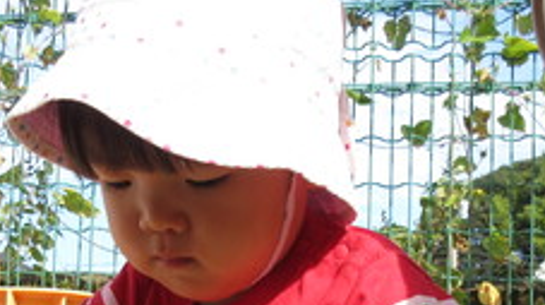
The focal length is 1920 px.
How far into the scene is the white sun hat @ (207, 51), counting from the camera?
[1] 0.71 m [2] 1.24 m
[2] 1.24 m
